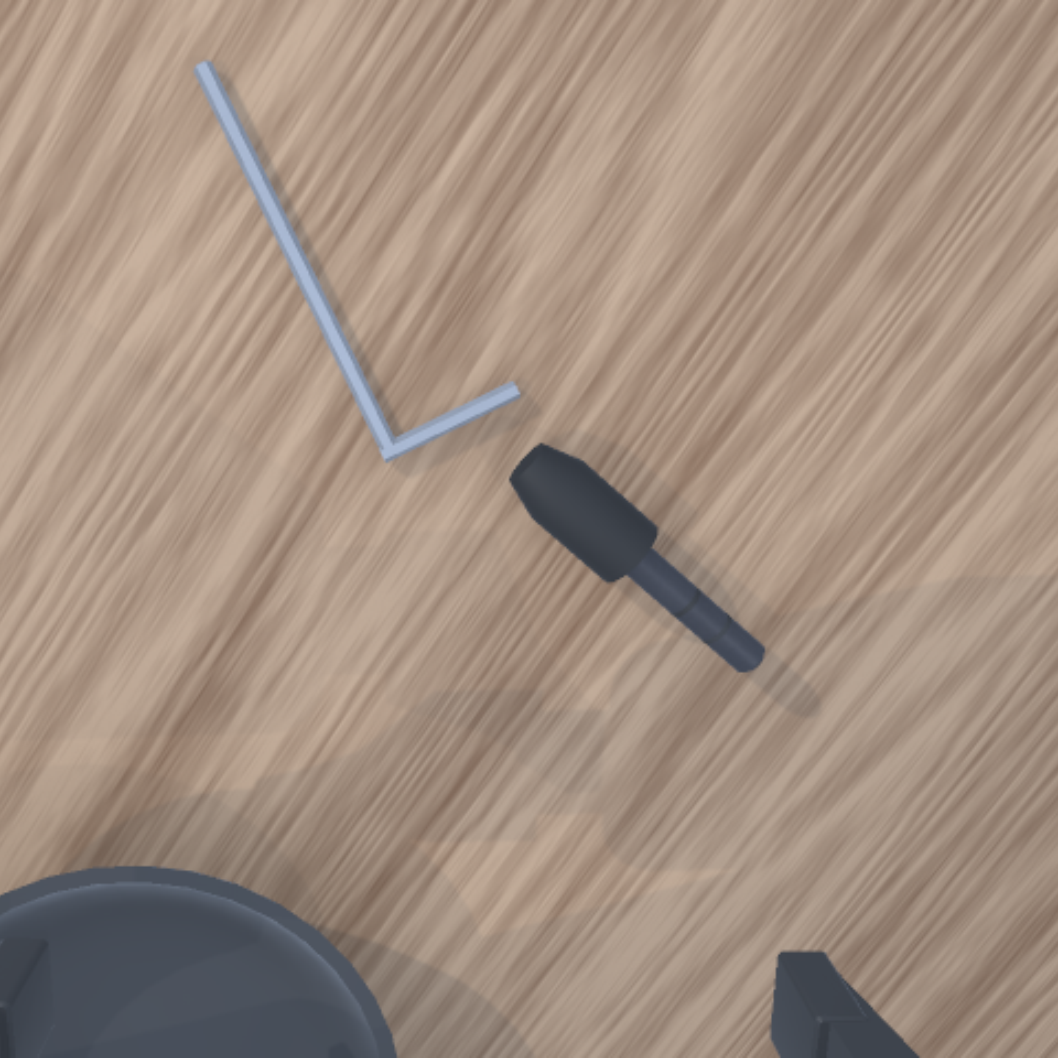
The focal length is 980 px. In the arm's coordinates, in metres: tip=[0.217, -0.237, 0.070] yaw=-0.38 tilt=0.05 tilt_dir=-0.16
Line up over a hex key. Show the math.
Hex key: at (320, 300)
Where the gripper would land: (401, 849)
Error right in the image: about -0.014 m
Error up in the image: about 0.100 m
Image right, in the arm's axes = (cos(yaw), sin(yaw)) = (cos(-0.38), sin(-0.38)) = (0.929, -0.371)
Image up, in the arm's axes = (-sin(yaw), cos(yaw)) = (0.371, 0.929)
Move = error right * image right + error up * image up = -0.014 * (0.929, -0.371) + 0.100 * (0.371, 0.929) = (0.024, 0.098) m
Target = tip + move = (0.217, -0.237) + (0.024, 0.098) = (0.241, -0.139) m
Length of the move = sqrt(0.024^2 + 0.098^2) = 0.101 m
Lined up already (within 0.02 m)? 0.101 >= 0.02, so no
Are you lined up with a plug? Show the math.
Plug: at (622, 545)
Where the gripper would land: (401, 849)
Error right in the image: about 0.035 m
Error up in the image: about 0.061 m
Image right, in the arm's axes = (cos(yaw), sin(yaw)) = (cos(-0.38), sin(-0.38)) = (0.929, -0.371)
Image up, in the arm's axes = (-sin(yaw), cos(yaw)) = (0.371, 0.929)
Move = error right * image right + error up * image up = 0.035 * (0.929, -0.371) + 0.061 * (0.371, 0.929) = (0.055, 0.044) m
Target = tip + move = (0.217, -0.237) + (0.055, 0.044) = (0.272, -0.193) m
Length of the move = sqrt(0.055^2 + 0.044^2) = 0.070 m
Lined up (within 0.02 m)? 0.070 >= 0.02, so no
